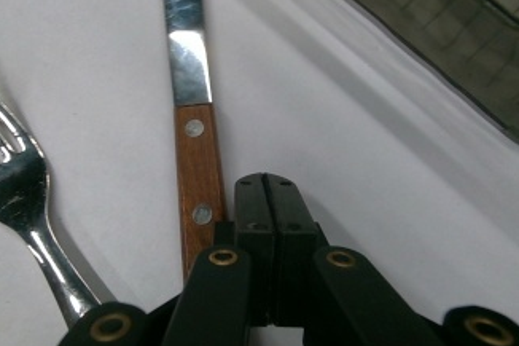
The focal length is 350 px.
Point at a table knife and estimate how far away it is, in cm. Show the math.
Location: (198, 157)
Opposite edges: (176, 130), (216, 127)
Size in the image = sqrt((216 - 176)^2 + (130 - 127)^2) = 40 px
True size: about 1.3 cm
Distance = focal length * true size / size in the image = 350 * 1.3 / 40 = 11.4 cm
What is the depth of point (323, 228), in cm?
10.9
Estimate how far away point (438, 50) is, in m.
0.117
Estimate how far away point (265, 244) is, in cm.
7.2
